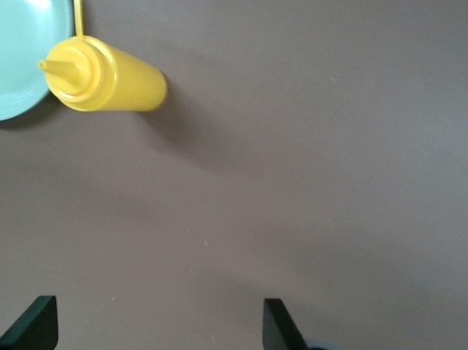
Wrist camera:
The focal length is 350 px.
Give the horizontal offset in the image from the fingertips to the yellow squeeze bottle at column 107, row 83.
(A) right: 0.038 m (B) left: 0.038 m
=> (B)
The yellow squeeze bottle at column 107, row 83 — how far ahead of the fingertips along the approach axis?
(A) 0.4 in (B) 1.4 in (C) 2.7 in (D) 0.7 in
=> (C)
